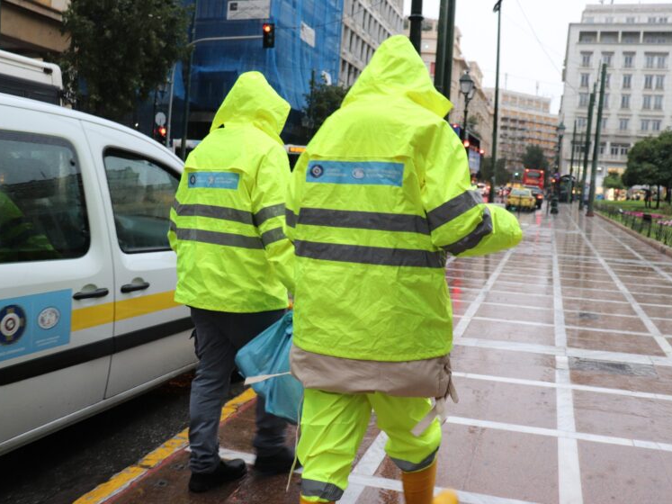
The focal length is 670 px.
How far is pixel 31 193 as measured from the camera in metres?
3.21

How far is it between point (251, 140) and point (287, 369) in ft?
3.52

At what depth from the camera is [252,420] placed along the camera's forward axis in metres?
4.23

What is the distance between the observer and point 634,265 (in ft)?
46.6

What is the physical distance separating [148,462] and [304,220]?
1.93 m

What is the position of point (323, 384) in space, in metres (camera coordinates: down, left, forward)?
(0.46, 0.04, 2.34)

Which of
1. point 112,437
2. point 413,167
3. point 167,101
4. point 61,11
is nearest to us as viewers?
point 413,167

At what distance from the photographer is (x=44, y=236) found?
3.23 m

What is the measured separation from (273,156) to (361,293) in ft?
3.50

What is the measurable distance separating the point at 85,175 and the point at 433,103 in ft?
6.45

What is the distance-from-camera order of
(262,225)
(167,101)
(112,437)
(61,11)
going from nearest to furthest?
(262,225)
(112,437)
(61,11)
(167,101)

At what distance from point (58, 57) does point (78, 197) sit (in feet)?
54.6

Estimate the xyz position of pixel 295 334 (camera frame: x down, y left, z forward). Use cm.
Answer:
(31, 15, 251)

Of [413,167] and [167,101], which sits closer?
[413,167]

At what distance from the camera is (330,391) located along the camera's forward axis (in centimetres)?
235

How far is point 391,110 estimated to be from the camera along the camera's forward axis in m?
2.32

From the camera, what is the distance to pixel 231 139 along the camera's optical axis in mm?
3189

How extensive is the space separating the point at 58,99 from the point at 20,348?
4337 mm

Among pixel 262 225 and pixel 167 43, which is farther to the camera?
pixel 167 43

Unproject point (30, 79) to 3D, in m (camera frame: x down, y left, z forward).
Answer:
(-1.57, 2.79, 6.15)

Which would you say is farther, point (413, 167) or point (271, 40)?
point (271, 40)

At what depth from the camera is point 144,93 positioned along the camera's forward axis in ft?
61.5

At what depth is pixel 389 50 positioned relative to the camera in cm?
245
